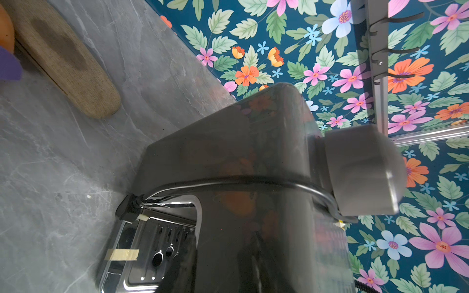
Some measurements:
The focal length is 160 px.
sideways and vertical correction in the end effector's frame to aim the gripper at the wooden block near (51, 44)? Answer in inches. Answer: Left 8.7 in, up 4.1 in
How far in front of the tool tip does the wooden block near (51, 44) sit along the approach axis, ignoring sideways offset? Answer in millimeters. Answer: 176 mm
